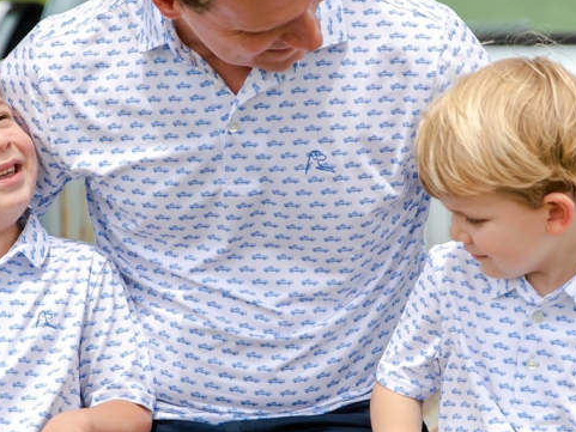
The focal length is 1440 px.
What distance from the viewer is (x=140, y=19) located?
7.58ft

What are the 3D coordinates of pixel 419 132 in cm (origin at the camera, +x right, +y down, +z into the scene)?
(19, -12, 213)

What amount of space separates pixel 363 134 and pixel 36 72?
0.54 meters

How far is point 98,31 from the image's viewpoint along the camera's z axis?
232cm

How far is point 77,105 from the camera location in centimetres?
231

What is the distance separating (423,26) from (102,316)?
26.8 inches

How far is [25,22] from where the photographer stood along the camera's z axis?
3.64 m

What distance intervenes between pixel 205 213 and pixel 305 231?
0.16m

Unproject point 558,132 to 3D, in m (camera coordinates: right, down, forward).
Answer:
(0.38, -0.12, 2.03)

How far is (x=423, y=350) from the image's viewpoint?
2.19 meters

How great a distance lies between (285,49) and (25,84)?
456 mm

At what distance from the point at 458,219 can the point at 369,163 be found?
23 centimetres

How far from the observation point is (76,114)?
91.2 inches

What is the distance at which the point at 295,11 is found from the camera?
6.80ft

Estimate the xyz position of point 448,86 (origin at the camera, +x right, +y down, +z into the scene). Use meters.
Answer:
(0.25, -0.20, 2.24)

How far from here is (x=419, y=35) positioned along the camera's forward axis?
2.26m

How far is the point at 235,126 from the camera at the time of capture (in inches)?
88.7

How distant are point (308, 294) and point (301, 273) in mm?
37
